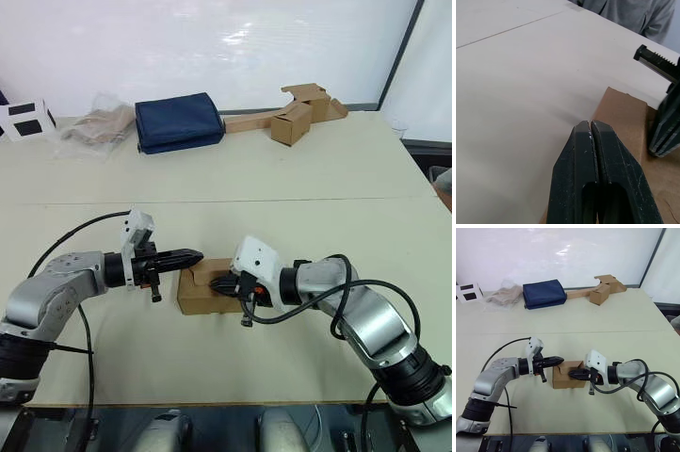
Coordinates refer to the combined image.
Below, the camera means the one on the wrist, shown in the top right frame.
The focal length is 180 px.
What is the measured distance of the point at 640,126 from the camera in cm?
11.3

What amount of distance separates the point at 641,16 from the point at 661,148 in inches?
35.17

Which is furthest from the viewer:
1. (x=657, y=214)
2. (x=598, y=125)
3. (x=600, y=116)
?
(x=600, y=116)

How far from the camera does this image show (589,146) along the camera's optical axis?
68mm

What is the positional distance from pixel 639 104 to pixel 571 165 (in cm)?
8.8

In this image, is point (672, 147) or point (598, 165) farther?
point (672, 147)

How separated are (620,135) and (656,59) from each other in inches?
3.53

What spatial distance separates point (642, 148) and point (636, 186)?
2.08 inches

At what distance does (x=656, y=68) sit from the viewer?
0.16 metres

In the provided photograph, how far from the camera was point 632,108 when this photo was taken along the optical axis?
0.13 m

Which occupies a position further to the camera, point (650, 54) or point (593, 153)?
point (650, 54)

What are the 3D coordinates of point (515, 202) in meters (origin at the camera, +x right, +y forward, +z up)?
(-0.035, 0.124, -0.061)

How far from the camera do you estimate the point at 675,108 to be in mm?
112

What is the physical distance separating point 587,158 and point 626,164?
1.4 cm

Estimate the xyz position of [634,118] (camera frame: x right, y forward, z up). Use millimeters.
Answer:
(43, 118, -4)

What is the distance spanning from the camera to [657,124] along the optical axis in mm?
113

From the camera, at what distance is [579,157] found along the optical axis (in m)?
0.06

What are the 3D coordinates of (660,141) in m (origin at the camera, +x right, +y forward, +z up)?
(0.056, 0.109, -0.018)

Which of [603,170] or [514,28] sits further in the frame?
[514,28]

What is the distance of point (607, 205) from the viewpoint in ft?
0.20

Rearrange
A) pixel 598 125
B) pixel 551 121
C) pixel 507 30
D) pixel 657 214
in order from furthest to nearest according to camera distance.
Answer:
pixel 507 30
pixel 551 121
pixel 598 125
pixel 657 214

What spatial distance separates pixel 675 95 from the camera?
0.384 feet
